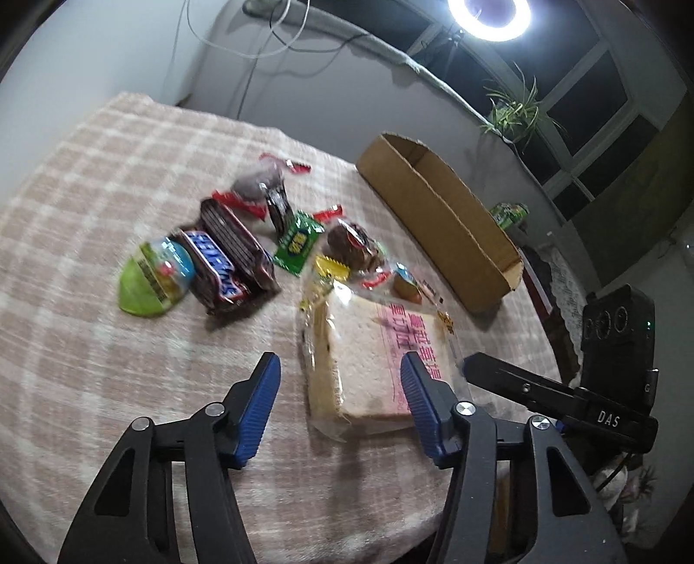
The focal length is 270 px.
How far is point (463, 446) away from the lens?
0.06 metres

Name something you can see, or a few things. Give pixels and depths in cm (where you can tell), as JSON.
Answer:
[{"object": "checked cloth", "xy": [87, 182]}, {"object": "green sachet", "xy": [299, 241], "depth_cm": 19.4}, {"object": "empty cardboard box", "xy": [438, 216], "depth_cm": 27.7}, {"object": "potted plant", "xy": [515, 108], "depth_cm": 53.9}, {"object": "green jelly cup", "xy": [156, 273], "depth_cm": 12.2}, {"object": "ring lamp", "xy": [490, 17]}]

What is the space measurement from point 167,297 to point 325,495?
0.470 feet

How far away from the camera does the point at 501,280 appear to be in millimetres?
253

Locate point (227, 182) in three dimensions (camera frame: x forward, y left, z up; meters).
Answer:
(0.208, 0.101, 0.094)

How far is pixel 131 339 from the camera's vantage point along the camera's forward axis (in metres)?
0.11

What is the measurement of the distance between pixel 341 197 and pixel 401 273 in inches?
4.47

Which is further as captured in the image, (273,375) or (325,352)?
(325,352)

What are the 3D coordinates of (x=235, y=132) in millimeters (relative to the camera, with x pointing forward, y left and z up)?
(248, 121, 177)

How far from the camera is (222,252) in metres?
0.15

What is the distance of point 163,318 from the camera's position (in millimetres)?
126

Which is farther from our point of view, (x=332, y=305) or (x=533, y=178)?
(x=533, y=178)

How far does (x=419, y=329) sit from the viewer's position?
18.0cm

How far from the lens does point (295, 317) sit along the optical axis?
176mm

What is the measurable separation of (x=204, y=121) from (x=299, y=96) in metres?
0.44

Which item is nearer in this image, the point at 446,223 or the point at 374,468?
the point at 374,468

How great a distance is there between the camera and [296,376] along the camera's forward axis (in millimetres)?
153

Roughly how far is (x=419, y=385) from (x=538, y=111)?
962mm
